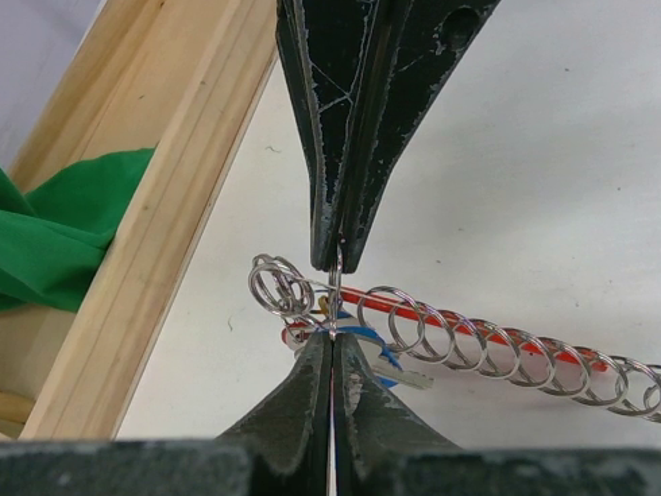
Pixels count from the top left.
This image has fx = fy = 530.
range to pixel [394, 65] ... 0.11 meters.
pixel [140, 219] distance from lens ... 0.34 meters.
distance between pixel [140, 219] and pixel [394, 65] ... 0.27 meters.
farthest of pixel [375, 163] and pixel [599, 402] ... Pixel [599, 402].
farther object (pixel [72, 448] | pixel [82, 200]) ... Pixel [82, 200].
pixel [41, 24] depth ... 0.70 meters.
